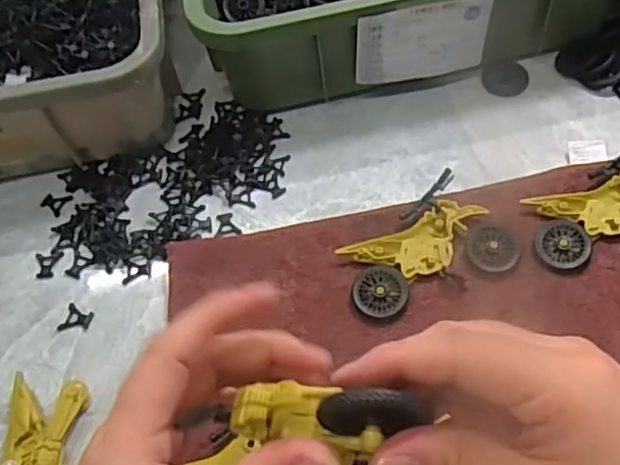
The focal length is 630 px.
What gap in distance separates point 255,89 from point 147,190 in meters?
0.12

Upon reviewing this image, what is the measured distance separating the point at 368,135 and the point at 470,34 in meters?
0.11

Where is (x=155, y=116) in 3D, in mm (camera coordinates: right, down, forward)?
(-121, -91, 503)

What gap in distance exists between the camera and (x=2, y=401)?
1.386 ft

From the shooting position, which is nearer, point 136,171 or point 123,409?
point 123,409

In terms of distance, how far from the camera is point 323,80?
0.50 meters

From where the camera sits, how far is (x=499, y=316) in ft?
1.33

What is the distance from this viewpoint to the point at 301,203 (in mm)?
482

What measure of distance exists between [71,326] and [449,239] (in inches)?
10.61

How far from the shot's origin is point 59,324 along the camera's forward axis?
44.6cm

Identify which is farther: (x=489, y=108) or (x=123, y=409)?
(x=489, y=108)

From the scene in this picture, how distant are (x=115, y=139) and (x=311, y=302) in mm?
208

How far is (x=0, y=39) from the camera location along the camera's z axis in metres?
0.60

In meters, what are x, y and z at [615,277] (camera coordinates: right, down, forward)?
(0.204, 0.030, 0.407)

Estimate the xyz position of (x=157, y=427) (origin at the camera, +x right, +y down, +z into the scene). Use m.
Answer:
(-0.049, 0.063, 0.206)

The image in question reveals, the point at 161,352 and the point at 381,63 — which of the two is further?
the point at 381,63

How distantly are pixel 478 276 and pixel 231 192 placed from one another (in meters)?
0.20

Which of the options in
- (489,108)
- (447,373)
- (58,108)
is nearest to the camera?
(447,373)

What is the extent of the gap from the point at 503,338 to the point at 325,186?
0.31 meters

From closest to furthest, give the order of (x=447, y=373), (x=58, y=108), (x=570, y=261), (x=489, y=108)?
1. (x=447, y=373)
2. (x=570, y=261)
3. (x=58, y=108)
4. (x=489, y=108)

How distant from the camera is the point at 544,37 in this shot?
50.2cm

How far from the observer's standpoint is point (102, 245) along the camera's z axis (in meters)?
0.48

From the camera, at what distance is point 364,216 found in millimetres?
456
